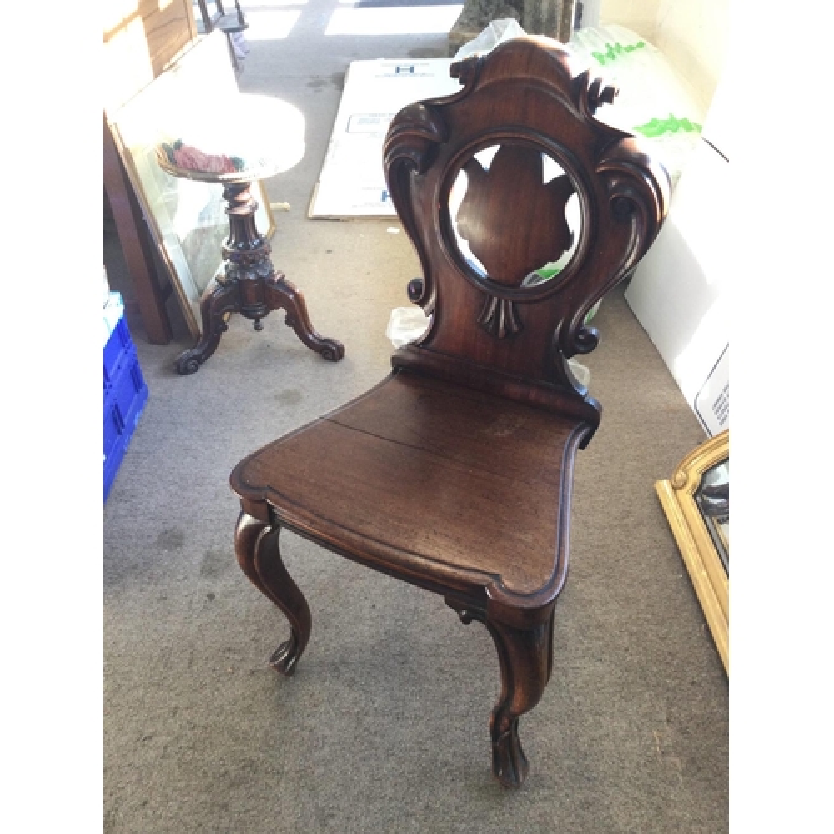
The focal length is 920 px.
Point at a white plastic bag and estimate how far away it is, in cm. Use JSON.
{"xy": [643, 92], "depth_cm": 211.9}
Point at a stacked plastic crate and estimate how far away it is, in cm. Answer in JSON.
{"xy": [119, 389], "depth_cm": 169.5}
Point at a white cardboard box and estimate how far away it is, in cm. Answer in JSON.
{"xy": [369, 132], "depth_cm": 284.4}
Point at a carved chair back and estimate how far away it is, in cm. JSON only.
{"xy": [517, 221], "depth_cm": 122.2}
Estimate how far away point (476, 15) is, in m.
3.48
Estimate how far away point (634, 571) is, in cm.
151.9
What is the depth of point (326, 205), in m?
2.48
